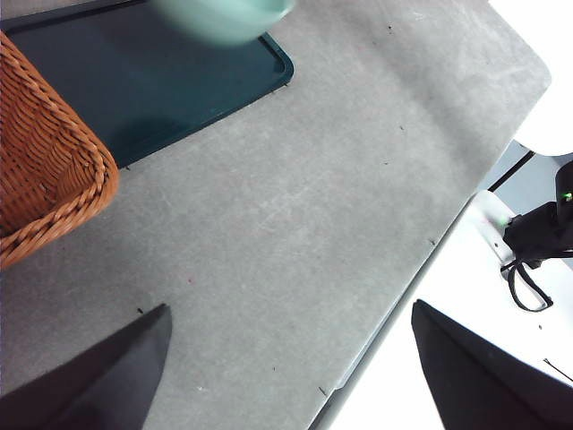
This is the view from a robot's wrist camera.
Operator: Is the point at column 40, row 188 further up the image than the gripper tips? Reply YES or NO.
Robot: YES
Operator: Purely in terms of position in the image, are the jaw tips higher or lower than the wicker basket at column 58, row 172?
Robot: lower
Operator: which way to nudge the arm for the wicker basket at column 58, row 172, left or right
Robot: left
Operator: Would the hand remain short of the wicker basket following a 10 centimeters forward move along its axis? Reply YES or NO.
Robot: YES
